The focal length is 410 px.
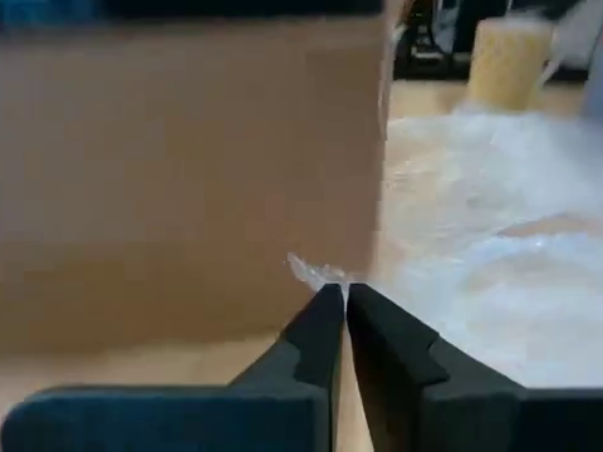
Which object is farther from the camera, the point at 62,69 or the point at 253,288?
the point at 253,288

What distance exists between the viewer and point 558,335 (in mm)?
216

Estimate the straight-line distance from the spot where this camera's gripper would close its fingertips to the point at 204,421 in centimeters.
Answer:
7.7

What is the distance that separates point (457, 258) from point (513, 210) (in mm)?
78

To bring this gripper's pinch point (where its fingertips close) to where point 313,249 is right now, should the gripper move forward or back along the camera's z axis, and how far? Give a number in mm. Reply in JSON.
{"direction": "forward", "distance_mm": 98}

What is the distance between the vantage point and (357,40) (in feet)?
0.520

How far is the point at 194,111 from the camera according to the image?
0.535 feet

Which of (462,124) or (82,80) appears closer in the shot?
(82,80)

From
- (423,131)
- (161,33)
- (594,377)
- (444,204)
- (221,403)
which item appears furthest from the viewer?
(423,131)

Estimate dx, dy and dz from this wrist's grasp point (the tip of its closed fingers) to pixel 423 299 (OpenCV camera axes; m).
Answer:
(0.061, 0.024, 0.132)

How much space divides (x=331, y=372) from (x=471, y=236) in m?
0.252

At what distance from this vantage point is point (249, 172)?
0.591 feet

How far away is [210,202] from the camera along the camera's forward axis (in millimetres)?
185

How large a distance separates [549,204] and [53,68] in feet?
1.082

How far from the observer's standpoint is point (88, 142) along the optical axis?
0.536 ft

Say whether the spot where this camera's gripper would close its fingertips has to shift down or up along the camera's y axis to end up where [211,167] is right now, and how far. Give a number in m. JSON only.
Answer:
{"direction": "up", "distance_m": 0.045}

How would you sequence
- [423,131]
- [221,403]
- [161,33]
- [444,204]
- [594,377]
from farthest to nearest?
[423,131], [444,204], [594,377], [161,33], [221,403]

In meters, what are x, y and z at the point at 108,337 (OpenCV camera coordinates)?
(-0.103, 0.059, 0.217)

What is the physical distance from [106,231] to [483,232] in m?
0.241

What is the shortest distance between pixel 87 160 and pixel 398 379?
0.504 ft

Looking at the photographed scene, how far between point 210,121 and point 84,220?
0.239 ft

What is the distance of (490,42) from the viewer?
1.435 ft

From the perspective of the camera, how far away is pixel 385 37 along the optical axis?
15.9cm

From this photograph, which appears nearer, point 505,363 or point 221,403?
point 221,403

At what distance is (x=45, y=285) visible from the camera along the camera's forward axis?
0.196 metres

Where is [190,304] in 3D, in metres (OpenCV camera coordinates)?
(-0.058, 0.041, 0.214)

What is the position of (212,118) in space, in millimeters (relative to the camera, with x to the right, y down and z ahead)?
(-36, -43, 166)
